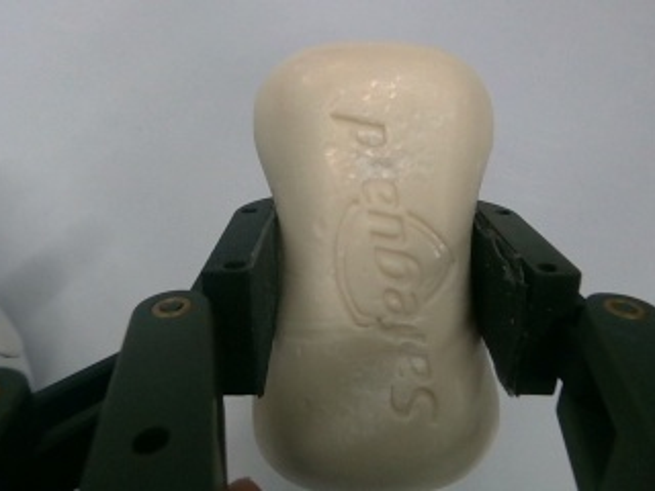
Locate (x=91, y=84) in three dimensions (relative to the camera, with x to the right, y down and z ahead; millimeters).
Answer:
(-102, -69, 195)

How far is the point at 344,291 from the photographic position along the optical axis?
74 millimetres

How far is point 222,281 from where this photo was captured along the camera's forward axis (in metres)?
0.066

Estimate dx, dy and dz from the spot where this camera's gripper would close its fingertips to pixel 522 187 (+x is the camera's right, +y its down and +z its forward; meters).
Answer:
(0.080, -0.022, 0.090)

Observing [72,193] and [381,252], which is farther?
[72,193]

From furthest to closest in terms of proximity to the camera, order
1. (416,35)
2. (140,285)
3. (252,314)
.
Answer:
1. (416,35)
2. (140,285)
3. (252,314)

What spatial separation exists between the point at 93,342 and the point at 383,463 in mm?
144

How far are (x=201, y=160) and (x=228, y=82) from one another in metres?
0.038

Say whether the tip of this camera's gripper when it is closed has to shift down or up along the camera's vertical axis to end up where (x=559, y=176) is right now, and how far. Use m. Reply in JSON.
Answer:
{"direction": "up", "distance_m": 0.027}

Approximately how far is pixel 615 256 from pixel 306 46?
0.556 ft

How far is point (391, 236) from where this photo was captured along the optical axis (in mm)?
74

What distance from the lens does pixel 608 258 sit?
0.193m

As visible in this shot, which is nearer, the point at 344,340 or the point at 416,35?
the point at 344,340

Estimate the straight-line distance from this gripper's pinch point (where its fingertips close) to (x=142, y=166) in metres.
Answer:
0.123

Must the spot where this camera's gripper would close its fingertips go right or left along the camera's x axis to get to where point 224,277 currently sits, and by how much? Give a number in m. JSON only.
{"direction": "left", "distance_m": 0.024}

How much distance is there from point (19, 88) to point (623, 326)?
9.06 inches

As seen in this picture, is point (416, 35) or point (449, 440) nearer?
point (449, 440)

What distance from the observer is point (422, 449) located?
71 millimetres

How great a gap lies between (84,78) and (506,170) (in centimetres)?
19.0

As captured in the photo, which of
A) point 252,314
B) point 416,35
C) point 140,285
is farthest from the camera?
point 416,35

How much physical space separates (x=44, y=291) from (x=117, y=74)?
0.317 feet

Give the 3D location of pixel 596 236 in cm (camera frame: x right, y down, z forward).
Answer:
(12.1, -0.4, 19.5)

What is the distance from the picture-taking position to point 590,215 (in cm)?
19.6

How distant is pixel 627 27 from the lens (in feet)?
0.700

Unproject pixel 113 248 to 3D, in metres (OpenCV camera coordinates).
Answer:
(-0.086, 0.001, 0.182)

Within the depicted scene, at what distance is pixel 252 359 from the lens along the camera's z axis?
69 mm

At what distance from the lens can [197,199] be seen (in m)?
0.188
